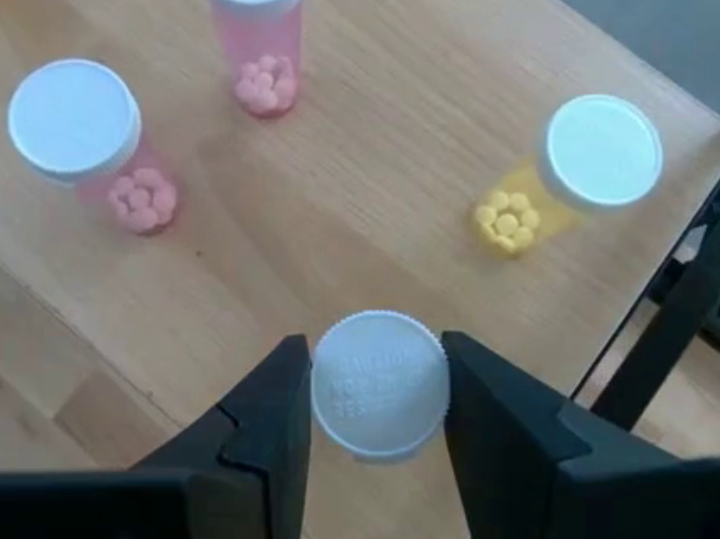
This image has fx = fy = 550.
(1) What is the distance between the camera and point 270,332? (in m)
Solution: 0.168m.
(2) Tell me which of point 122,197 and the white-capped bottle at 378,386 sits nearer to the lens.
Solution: The white-capped bottle at 378,386.
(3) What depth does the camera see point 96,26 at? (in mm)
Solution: 180mm.
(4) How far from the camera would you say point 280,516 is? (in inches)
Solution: 2.7in.
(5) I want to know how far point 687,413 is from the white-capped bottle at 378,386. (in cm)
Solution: 30.6cm.
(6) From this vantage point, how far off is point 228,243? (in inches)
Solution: 6.8in.
